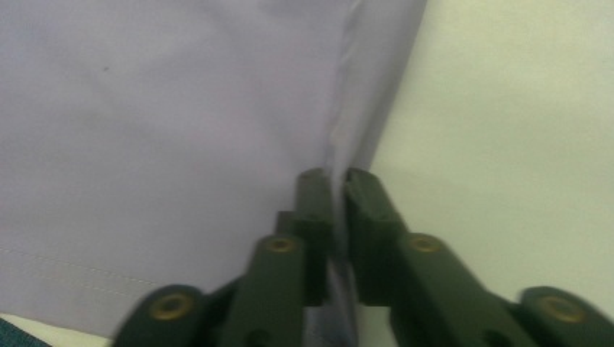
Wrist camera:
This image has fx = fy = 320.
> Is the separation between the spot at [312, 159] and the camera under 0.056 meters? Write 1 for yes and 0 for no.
0
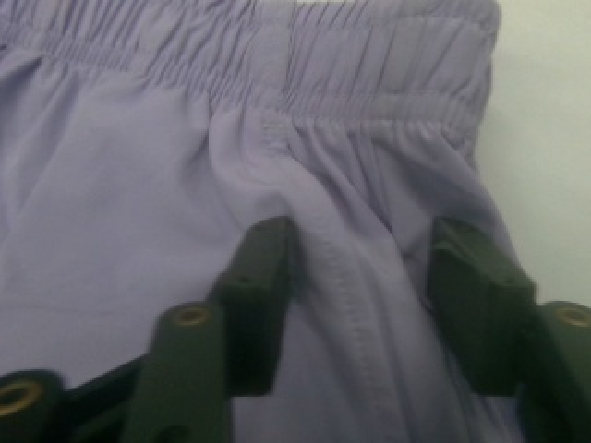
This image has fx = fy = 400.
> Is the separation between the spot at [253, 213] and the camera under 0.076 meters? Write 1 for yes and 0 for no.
0
